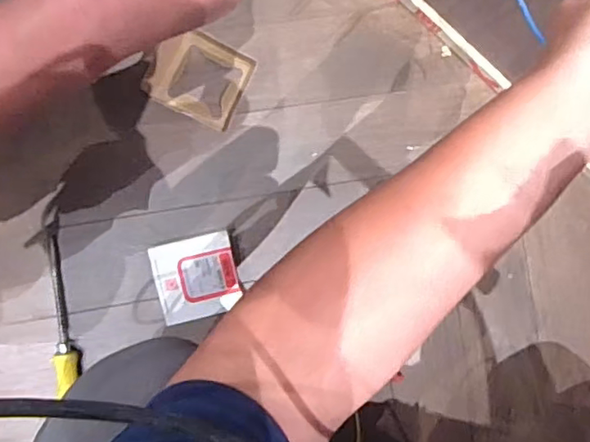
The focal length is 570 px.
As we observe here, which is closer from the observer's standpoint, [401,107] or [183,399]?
[183,399]

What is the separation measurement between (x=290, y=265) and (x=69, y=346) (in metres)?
0.464

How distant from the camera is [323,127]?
0.734 metres

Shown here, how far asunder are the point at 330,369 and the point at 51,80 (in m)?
0.222

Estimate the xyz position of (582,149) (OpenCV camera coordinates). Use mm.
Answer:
(166, -42, 327)

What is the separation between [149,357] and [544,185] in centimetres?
27.7

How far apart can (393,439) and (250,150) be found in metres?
0.420

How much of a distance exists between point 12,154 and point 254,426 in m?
0.509

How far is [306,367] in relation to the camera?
1.043ft

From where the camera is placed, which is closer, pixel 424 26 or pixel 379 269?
pixel 379 269

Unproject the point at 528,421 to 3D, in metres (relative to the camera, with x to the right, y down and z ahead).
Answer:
(0.317, 0.274, 0.759)

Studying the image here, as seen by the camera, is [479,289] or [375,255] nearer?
[375,255]

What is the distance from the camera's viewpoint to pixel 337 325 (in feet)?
1.052

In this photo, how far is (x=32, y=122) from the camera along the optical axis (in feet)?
2.196

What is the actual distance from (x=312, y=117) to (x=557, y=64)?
1.403 feet

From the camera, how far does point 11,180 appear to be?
2.229ft

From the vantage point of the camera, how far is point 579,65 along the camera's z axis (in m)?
0.322

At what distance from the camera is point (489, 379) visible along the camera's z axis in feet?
2.469

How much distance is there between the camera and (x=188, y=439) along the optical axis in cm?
29.3

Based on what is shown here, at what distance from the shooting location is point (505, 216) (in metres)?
0.327

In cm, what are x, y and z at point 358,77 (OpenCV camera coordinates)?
(8.3, -18.6, 74.1)
